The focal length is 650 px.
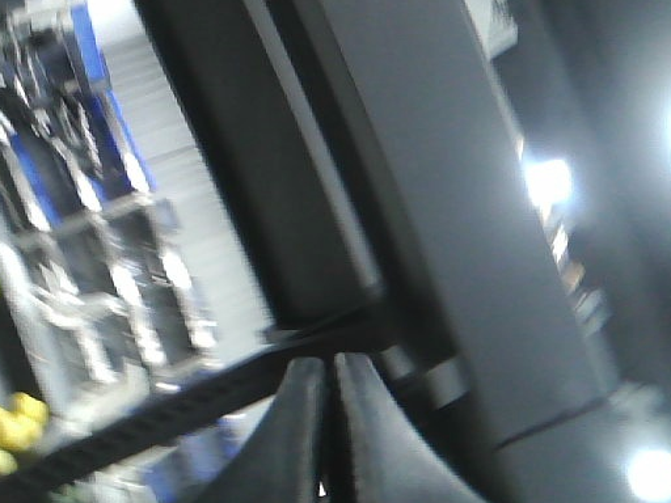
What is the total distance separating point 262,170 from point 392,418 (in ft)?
2.636

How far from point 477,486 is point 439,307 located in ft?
0.499

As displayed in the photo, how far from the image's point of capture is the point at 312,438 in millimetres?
101

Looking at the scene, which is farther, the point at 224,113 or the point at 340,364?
the point at 224,113

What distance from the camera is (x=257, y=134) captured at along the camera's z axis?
873 mm

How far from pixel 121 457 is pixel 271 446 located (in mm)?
877

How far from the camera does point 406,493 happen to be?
0.268 feet

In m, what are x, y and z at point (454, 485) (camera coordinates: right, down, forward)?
(0.015, 0.030, 0.084)

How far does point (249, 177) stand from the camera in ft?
3.033

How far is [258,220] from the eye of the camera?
0.946m

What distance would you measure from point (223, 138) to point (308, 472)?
0.894m

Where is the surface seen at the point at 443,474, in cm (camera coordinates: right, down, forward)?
(1.4, 2.9, 8.7)

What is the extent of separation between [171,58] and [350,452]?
95.3 cm

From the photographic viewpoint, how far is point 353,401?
10.7 cm

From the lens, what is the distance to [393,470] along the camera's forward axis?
0.088 metres

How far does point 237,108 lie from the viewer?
2.928 ft

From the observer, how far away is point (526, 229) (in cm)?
57.1

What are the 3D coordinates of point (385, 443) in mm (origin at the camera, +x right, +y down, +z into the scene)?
(7, 28, 95)

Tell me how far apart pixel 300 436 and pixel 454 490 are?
26 mm
